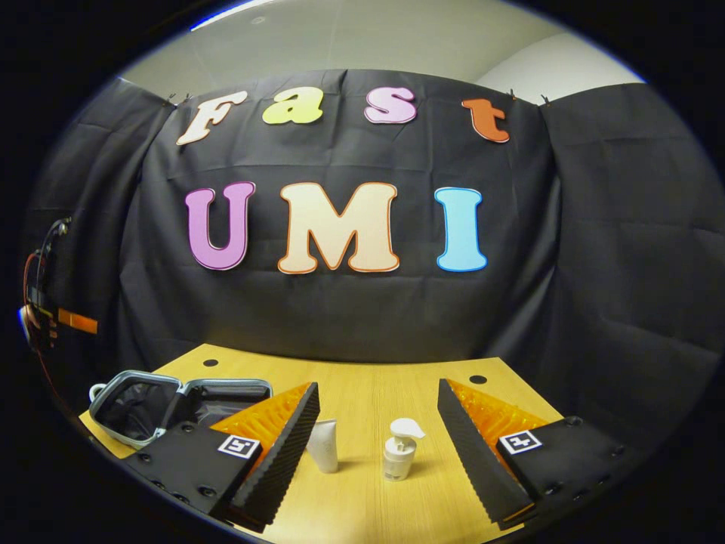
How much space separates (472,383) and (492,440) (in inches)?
24.95

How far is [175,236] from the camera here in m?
0.671

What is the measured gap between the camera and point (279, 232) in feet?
2.243

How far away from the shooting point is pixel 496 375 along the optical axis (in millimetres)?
584

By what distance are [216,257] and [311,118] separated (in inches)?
25.24

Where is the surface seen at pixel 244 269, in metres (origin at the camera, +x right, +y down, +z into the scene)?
(-0.367, -0.011, 0.682)

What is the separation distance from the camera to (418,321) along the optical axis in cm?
70.0

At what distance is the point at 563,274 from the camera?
67.0cm

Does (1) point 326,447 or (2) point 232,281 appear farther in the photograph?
(2) point 232,281

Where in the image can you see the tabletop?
(364,499)

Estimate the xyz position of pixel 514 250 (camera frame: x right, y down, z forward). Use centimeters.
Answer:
(51.0, -8.7, 69.0)

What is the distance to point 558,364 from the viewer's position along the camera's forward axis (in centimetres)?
61.8

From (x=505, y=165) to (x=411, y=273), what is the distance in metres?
0.609

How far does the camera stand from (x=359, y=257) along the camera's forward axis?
2.265 ft

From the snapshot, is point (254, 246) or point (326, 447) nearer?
point (326, 447)

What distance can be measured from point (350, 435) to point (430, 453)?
0.171 m

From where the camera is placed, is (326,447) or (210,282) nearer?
(326,447)

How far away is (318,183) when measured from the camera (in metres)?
0.697
